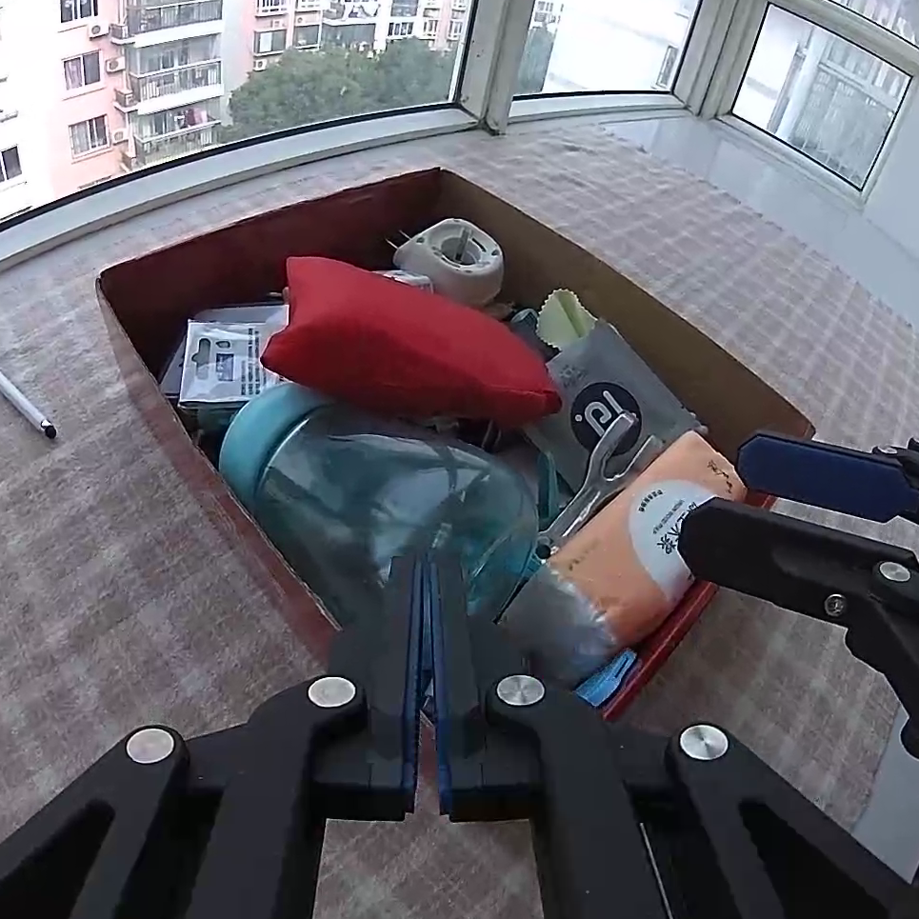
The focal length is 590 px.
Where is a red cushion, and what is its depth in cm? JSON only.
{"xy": [391, 348], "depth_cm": 21.0}
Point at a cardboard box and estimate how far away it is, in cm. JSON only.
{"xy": [149, 296], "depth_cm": 29.0}
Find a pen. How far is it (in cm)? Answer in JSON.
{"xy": [6, 387], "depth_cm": 30.4}
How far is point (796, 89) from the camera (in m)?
0.937
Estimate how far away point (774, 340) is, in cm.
48.2
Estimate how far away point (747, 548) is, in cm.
10.8
